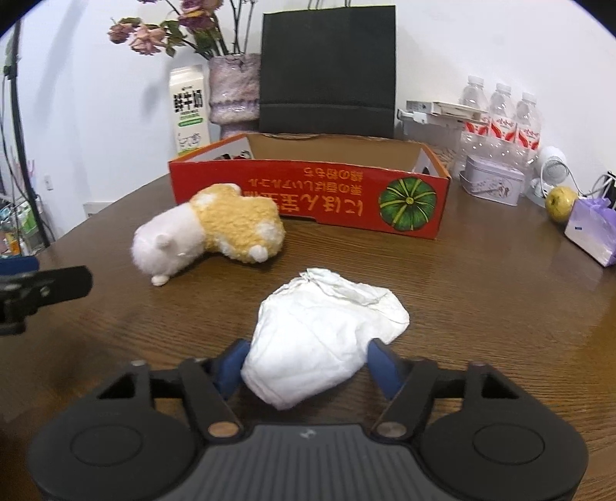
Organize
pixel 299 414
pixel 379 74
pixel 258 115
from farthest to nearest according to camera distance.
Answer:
pixel 258 115
pixel 379 74
pixel 299 414

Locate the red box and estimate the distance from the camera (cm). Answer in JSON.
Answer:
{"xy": [308, 192], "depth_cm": 28.9}

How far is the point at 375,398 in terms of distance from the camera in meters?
0.140

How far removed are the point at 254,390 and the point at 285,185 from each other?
22.5 centimetres

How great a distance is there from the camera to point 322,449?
0.050 metres

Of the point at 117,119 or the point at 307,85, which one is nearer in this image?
the point at 307,85

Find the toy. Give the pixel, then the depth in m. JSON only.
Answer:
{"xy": [216, 235], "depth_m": 0.225}

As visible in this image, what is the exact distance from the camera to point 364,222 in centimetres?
29.4

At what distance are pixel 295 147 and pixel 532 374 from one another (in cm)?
48.3

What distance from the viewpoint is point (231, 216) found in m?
0.218

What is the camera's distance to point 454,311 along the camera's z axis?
19.7 cm

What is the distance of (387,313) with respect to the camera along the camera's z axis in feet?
0.543

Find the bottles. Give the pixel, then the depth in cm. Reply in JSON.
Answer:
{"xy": [500, 119], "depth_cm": 39.2}

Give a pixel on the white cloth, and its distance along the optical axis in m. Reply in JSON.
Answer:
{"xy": [323, 339], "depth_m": 0.134}

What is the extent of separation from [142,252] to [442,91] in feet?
1.934

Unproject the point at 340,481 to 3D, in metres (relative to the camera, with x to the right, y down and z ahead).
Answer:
(0.006, 0.036, 0.041)

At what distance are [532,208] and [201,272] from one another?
55.8 centimetres

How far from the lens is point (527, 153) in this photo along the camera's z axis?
40.5 centimetres

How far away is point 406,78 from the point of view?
452 millimetres

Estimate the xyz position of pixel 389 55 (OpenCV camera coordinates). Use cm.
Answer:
(12.8, -35.9, 34.7)

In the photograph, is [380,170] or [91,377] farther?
[380,170]
